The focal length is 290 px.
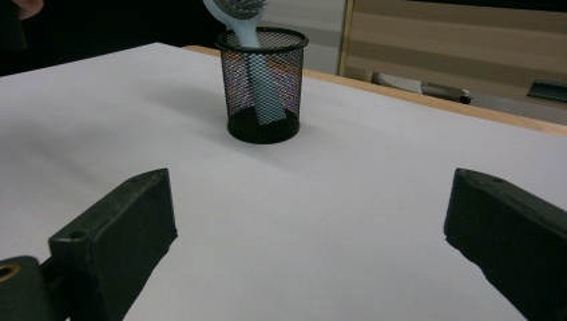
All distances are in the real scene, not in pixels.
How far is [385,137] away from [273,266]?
0.21 metres

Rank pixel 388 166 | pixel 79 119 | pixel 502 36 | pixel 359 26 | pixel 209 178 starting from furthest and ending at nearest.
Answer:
pixel 359 26, pixel 502 36, pixel 79 119, pixel 388 166, pixel 209 178

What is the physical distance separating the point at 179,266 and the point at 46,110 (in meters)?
0.32

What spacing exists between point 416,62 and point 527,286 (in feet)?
4.80

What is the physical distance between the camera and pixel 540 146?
1.024ft

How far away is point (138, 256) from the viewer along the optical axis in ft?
0.23

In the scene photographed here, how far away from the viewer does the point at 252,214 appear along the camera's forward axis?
0.22 meters

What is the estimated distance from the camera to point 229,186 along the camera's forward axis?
9.78 inches

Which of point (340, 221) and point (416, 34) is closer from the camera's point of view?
point (340, 221)

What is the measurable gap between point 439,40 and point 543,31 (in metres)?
0.33

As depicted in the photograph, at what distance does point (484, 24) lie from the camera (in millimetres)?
1116

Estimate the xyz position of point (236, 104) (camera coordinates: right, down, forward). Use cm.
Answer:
(-4.7, -5.6, 29.4)

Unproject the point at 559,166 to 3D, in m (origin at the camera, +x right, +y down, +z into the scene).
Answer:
(0.270, 0.006, 0.282)

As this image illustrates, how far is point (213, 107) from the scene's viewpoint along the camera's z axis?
377 millimetres

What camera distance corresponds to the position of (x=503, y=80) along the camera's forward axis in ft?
3.89

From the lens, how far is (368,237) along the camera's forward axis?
0.21 metres

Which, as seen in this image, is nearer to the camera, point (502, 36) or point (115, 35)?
point (115, 35)
